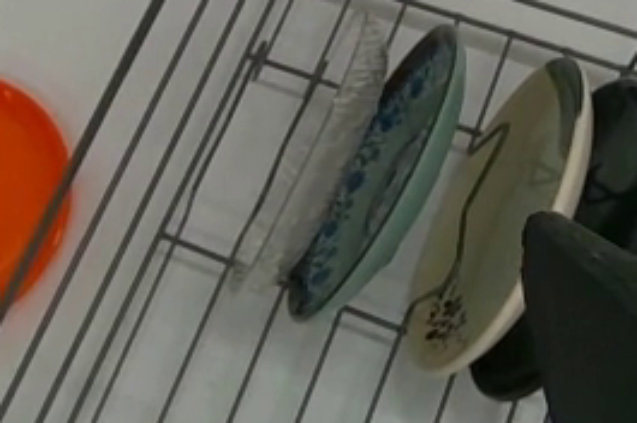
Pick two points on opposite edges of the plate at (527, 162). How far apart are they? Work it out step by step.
True size ≈ 14.4 cm
Edge pixels: (425, 368), (577, 65)
Apparent size = √((577 − 425)² + (368 − 65)²) = 339 px
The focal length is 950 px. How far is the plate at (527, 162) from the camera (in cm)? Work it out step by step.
Distance from the camera = focal length × true size ÷ apparent size = 950 × 14.4 ÷ 339 = 40.4 cm
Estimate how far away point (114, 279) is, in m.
0.50
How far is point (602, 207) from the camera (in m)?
0.36
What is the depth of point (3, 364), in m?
0.49
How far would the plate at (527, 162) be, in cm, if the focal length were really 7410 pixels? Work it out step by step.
Distance from the camera = focal length × true size ÷ apparent size = 7410 × 14.4 ÷ 339 = 314.8 cm
